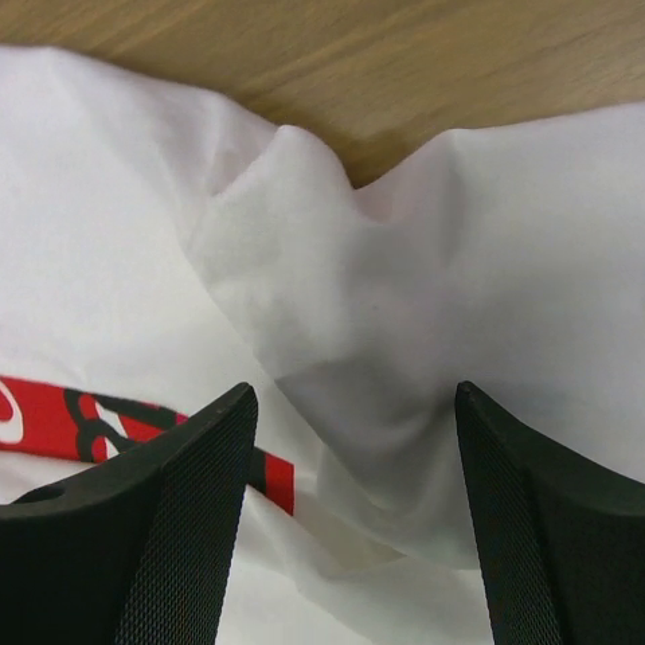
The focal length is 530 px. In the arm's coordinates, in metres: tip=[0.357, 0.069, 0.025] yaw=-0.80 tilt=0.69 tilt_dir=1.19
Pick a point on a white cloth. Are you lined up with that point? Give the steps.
White cloth: pixel (157, 245)
Going straight down, the gripper lands at: (353, 395)
Gap right in the image ~ -0.067 m
Gap up in the image ~ 0.040 m
Image right, in the arm's axes = (cos(yaw), sin(yaw)) = (cos(-0.80), sin(-0.80)) = (0.697, -0.717)
Image up, in the arm's axes = (-sin(yaw), cos(yaw)) = (0.717, 0.697)
Move = gap right * image right + gap up * image up = -0.067 * (0.697, -0.717) + 0.040 * (0.717, 0.697) = (-0.018, 0.076) m
New position = tip + move = (0.357, 0.069) + (-0.018, 0.076) = (0.339, 0.145) m
Length of the move = sqrt((-0.018)**2 + 0.076**2) = 0.078 m
Lined up (within 0.02 m)? 0.078 >= 0.02, so no
